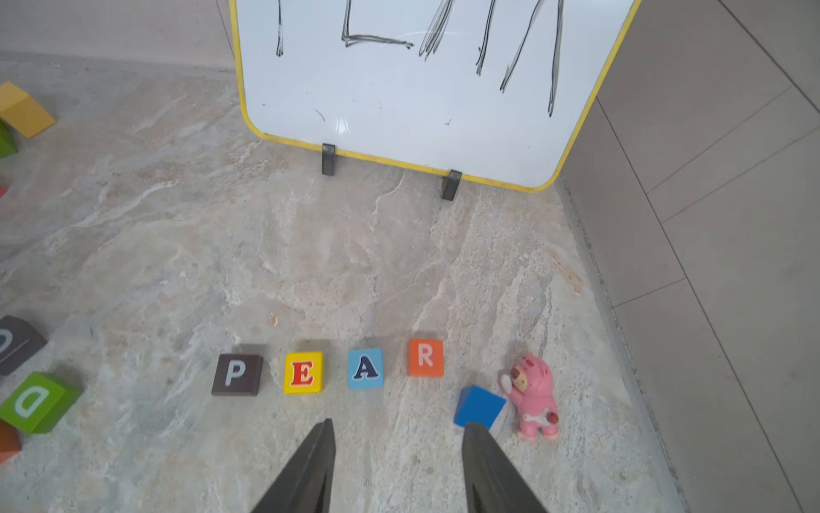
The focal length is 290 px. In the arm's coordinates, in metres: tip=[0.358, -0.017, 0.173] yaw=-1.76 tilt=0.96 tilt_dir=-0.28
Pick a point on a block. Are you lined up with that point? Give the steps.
Block: at (237, 376)
Where the gripper would land, going straight down: (372, 436)
Offset right in the image ~ -0.111 m
Offset up in the image ~ 0.038 m
Image right, in the arm's axes = (cos(yaw), sin(yaw)) = (cos(-1.76), sin(-1.76)) = (-0.188, -0.982)
Image up, in the arm's axes = (-sin(yaw), cos(yaw)) = (0.982, -0.188)
Move = offset right * image right + offset up * image up = -0.111 * (-0.188, -0.982) + 0.038 * (0.982, -0.188) = (0.058, 0.102) m
Goal = tip + move = (0.358, -0.017) + (0.058, 0.102) = (0.416, 0.085) m
Length of the move = sqrt(0.058**2 + 0.102**2) = 0.117 m
Lined up (within 0.02 m)? 0.117 >= 0.02, so no
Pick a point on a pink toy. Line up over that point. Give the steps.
Pink toy: at (528, 389)
Where the gripper would land, going straight down: (372, 436)
Offset right in the image ~ 0.130 m
Offset up in the image ~ 0.034 m
Image right, in the arm's axes = (cos(yaw), sin(yaw)) = (cos(-1.76), sin(-1.76)) = (-0.188, -0.982)
Image up, in the arm's axes = (-sin(yaw), cos(yaw)) = (0.982, -0.188)
Move = offset right * image right + offset up * image up = 0.130 * (-0.188, -0.982) + 0.034 * (0.982, -0.188) = (0.009, -0.134) m
Goal = tip + move = (0.358, -0.017) + (0.009, -0.134) = (0.367, -0.151) m
Length of the move = sqrt(0.009**2 + (-0.134)**2) = 0.134 m
Lined up before the move (within 0.02 m)? 0.134 >= 0.02, so no
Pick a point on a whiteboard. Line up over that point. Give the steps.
Whiteboard: at (377, 100)
Where the gripper would land, going straight down: (372, 436)
Offset right in the image ~ -0.014 m
Offset up in the image ~ 0.281 m
Image right, in the arm's axes = (cos(yaw), sin(yaw)) = (cos(-1.76), sin(-1.76)) = (-0.188, -0.982)
Image up, in the arm's axes = (-sin(yaw), cos(yaw)) = (0.982, -0.188)
Move = offset right * image right + offset up * image up = -0.014 * (-0.188, -0.982) + 0.281 * (0.982, -0.188) = (0.279, -0.039) m
Goal = tip + move = (0.358, -0.017) + (0.279, -0.039) = (0.637, -0.056) m
Length of the move = sqrt(0.279**2 + (-0.039)**2) = 0.282 m
Lined up before the move (within 0.02 m)? 0.282 >= 0.02, so no
